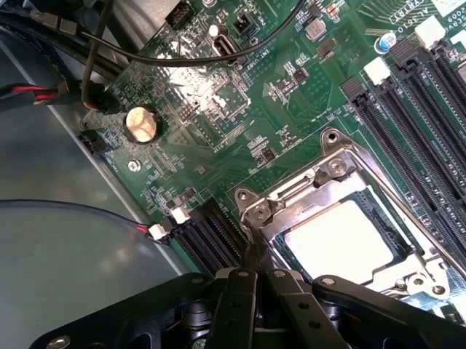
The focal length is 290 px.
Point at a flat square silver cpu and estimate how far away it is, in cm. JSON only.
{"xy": [341, 241], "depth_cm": 14.5}
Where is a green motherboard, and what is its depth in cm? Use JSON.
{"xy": [240, 110], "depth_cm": 14.9}
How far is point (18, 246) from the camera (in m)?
0.122
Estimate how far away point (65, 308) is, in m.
0.123
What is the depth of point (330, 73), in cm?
13.1
